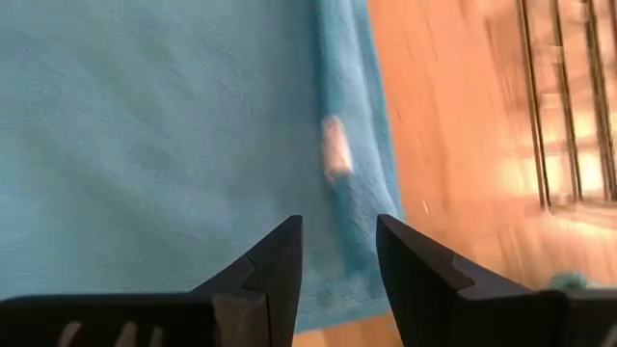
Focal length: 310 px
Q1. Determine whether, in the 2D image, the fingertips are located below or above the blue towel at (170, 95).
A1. In the 2D image, the fingertips are below the blue towel at (170, 95).

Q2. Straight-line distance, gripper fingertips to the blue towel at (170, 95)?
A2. About 0.088 m from the blue towel at (170, 95).

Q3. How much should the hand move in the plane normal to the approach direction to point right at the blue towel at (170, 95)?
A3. Move the gripper 0.070 m left and 0.041 m up.

